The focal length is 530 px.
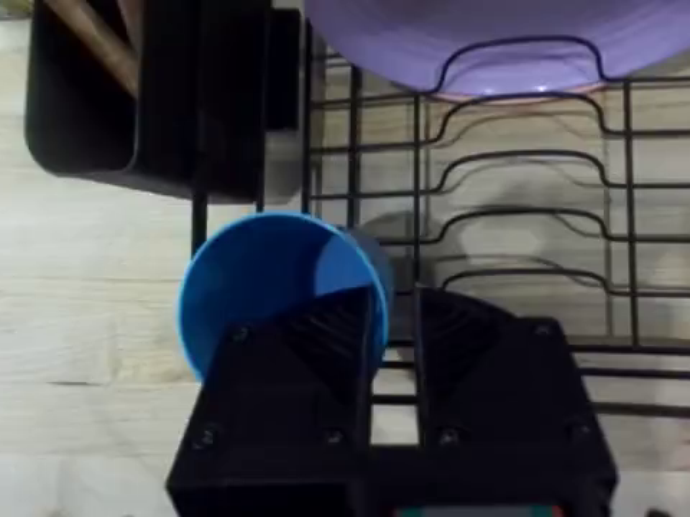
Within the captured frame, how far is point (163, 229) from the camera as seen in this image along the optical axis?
34.2cm

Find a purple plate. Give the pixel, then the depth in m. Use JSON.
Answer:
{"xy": [522, 29], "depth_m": 0.245}

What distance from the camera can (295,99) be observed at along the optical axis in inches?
11.46

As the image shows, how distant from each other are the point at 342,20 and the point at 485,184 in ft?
0.388

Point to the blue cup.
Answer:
[279,293]

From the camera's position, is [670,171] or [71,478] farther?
[71,478]

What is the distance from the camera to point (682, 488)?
10.09 inches

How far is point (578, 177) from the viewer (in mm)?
279

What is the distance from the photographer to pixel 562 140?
0.925 ft

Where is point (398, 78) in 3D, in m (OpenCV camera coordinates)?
(0.028, -0.094, 0.272)

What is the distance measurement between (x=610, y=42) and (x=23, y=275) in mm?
380

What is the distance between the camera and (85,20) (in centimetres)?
22.2

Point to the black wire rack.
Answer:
[538, 231]

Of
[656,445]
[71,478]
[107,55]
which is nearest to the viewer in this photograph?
[107,55]

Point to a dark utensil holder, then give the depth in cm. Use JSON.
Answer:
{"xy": [85, 101], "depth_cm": 23.5}

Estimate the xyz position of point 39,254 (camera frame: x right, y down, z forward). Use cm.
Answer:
(-20.2, -0.3, 36.5)

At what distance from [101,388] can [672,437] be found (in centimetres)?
33.3

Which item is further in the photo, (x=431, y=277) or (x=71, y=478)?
(x=71, y=478)

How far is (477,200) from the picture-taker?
0.292m

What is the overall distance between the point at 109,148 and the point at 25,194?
0.536 feet

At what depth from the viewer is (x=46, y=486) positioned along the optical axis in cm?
35.3
